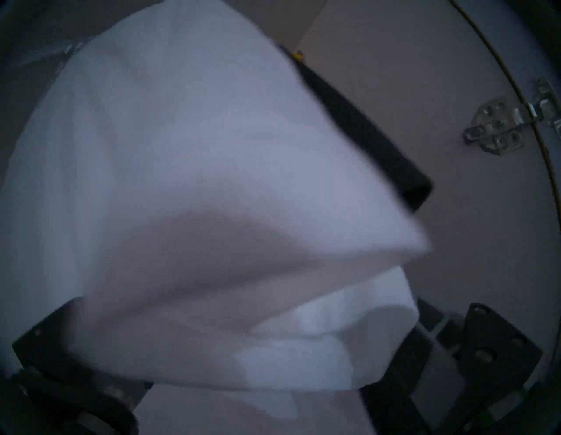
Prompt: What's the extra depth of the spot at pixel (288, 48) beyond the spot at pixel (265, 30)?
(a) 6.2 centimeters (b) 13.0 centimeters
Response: (a)

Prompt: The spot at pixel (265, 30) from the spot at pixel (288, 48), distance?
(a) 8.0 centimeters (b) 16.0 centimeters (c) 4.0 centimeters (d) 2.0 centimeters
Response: (a)

